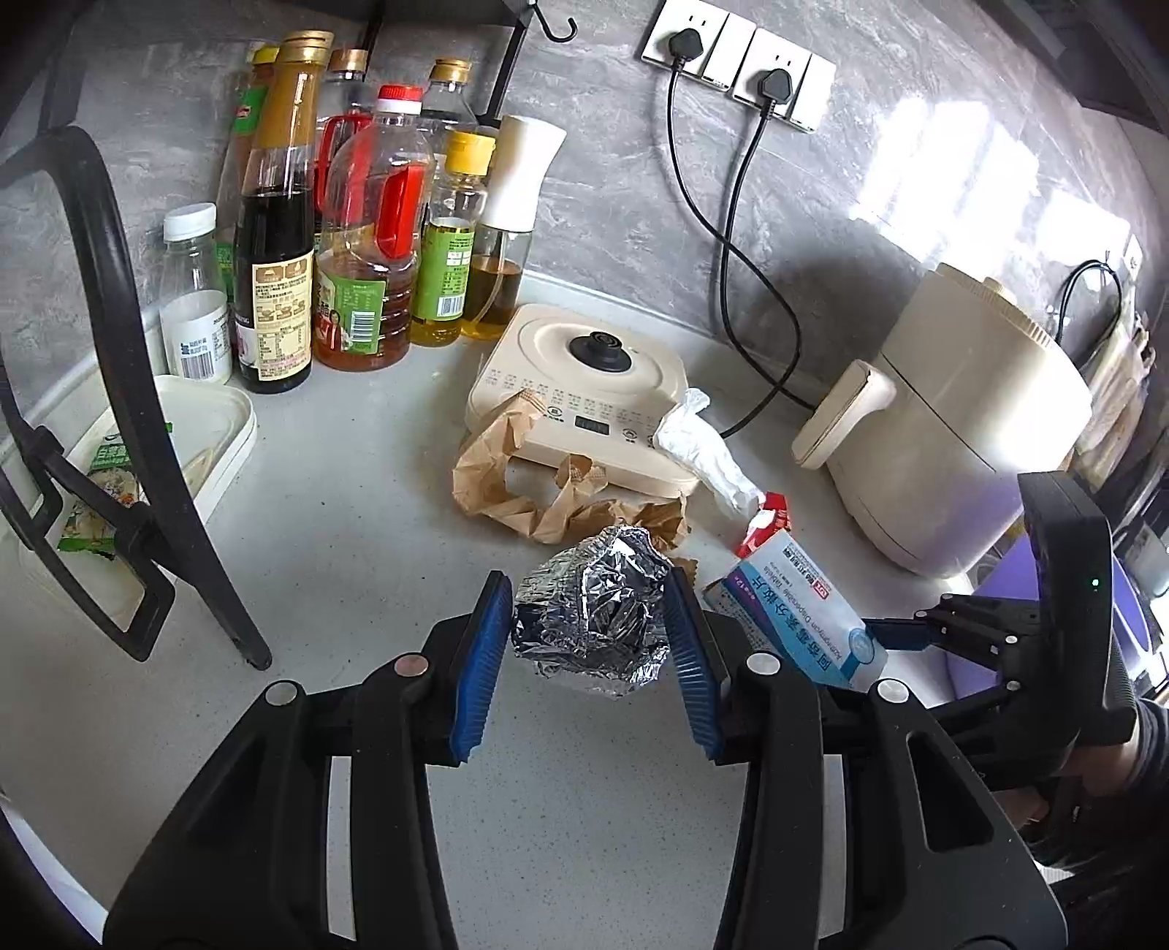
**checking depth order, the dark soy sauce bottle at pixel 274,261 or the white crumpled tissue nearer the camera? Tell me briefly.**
That's the dark soy sauce bottle.

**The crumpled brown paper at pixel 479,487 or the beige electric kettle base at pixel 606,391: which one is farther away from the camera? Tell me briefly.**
It's the beige electric kettle base.

